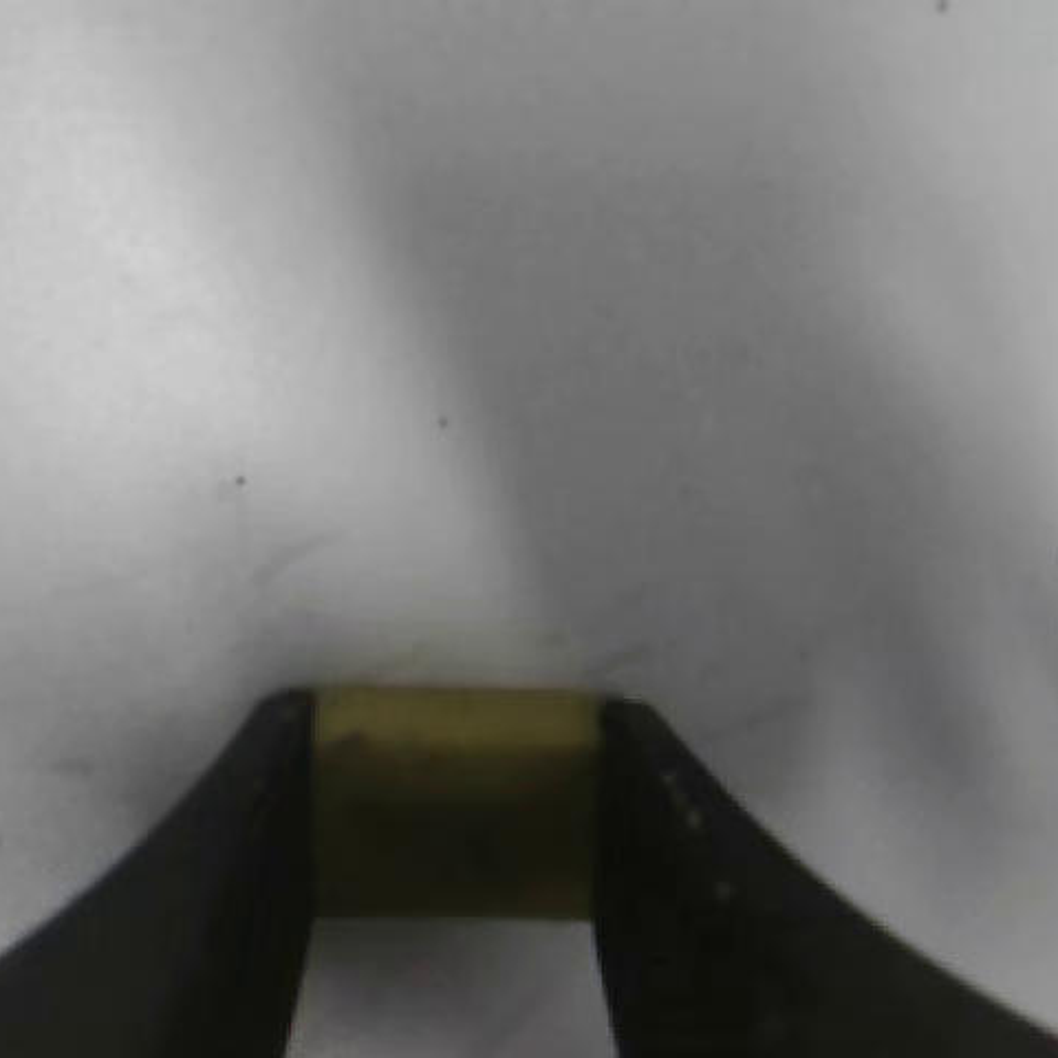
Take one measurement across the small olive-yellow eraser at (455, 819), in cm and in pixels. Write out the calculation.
Physical span ≈ 2.4 cm
Edge pixels: (454, 917), (457, 688)
Span in the image = √((457 - 454)² + (917 - 688)²) = 229 px
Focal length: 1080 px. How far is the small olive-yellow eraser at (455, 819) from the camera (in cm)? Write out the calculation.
Depth = focal length × physical span / span in the image = 1080 × 2.4 / 229 = 11.3 cm
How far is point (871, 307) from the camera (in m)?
0.114
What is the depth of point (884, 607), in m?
0.123
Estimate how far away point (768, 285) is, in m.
0.113
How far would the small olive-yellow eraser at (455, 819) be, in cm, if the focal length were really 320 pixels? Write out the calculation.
Depth = focal length × physical span / span in the image = 320 × 2.4 / 229 = 3.4 cm
